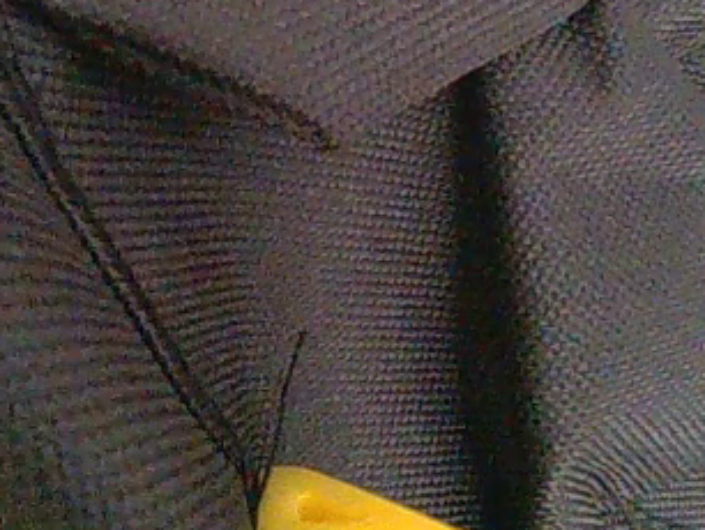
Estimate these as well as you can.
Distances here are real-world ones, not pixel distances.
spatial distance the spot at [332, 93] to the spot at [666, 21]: 2.1 in.
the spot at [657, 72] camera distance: 4.6 in.
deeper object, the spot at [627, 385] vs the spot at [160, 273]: The spot at [627, 385].
